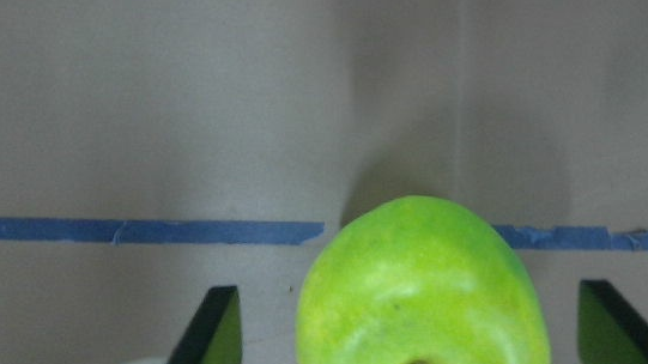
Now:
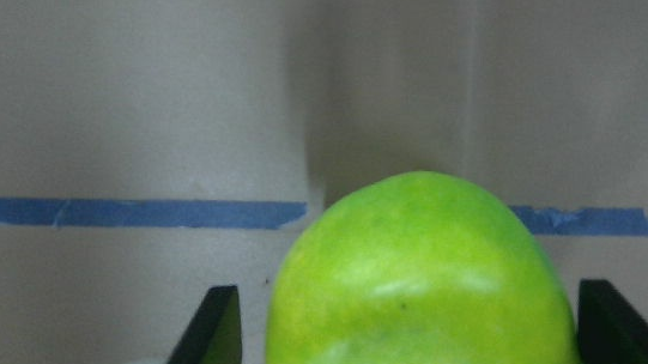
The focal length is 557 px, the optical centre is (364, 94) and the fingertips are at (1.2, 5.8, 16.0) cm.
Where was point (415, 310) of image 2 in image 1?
[406, 308]
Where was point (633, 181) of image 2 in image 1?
[596, 205]
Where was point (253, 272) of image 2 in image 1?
[279, 281]
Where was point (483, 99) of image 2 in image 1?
[470, 137]
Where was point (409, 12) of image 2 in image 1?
[408, 66]
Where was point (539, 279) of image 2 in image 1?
[502, 279]
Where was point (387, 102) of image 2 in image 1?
[392, 139]
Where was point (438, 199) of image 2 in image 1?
[421, 218]
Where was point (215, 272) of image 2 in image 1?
[246, 281]
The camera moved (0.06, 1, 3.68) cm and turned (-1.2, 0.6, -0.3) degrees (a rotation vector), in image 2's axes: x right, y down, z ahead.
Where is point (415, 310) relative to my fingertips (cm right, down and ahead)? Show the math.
Match in image 1: (406, 308)
Lens distortion: small, but there's too little parallax to triangulate reliably
Depth ≈ 13.4 cm
Right of the camera = (x - centre x) × depth / focal length = (415 - 364) × 13.4 / 557 = 1.2 cm
Down from the camera = (y - centre y) × depth / focal length = (310 - 94) × 13.4 / 557 = 5.2 cm
From the fingertips = (right, down, depth) - fingertips = (1.2, 5.2, 13.4) - (1.2, 5.8, 16.0) = (0.0, -0.6, -2.6) cm
Between the fingers? maybe
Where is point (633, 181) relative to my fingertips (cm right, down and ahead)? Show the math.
Match in image 1: (596, 205)
Lens distortion: small
Corrected for the turn = (596, 205) rotated by (1.2, -0.6, 0.3) degrees = (588, 194)
Disparity in x = 588 - 633 = -45 px
Pixels from centre = 588 - 364 = 224 px
Depth = (focal length × move right - pixels from centre × move ahead) / disparity = (557 × 0.06 - 224 × 3.68) / (-45) = (33.42 - 824.32) / (-45) = -790.9 / (-45) = 17.6 cm
Right of the camera = (x - centre x) × depth / focal length = (633 - 364) × 17.6 / 557 = 8.5 cm
Down from the camera = (y - centre y) × depth / focal length = (181 - 94) × 17.6 / 557 = 2.7 cm
From the fingertips = (right, down, depth) - fingertips = (8.5, 2.7, 17.6) - (1.2, 5.8, 16.0) = (7.3, -3.1, 1.6) cm
Between the fingers? no
